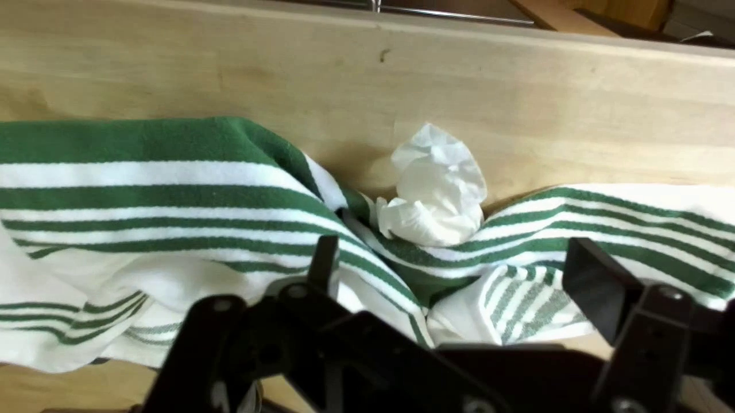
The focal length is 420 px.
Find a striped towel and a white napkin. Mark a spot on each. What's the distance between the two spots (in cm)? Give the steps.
Striped towel: at (164, 213), depth: about 21.0 cm
White napkin: at (432, 217), depth: about 23.0 cm
Gap across the image: about 13.7 cm
Depth gap = 23.0 - 21.0 = 2.0 cm
Total distance = sqrt(gap across the image^2 + depth gap^2) = sqrt(13.7^2 + 2.0^2) = 13.8 cm
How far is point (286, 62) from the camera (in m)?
0.224
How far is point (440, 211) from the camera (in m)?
0.229
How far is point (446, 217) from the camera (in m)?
0.231
